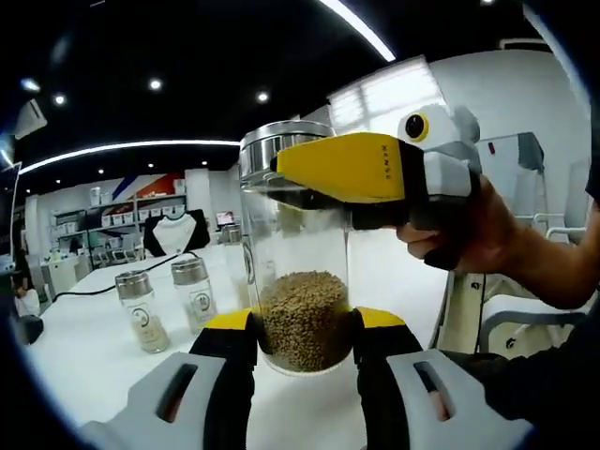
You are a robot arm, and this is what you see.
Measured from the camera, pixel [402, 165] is 67 mm away.
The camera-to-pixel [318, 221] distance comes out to 80 mm.
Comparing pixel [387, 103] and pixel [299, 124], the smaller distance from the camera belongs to pixel [299, 124].
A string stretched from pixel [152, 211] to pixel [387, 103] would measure 5160 mm.
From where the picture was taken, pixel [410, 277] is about 276 mm away.
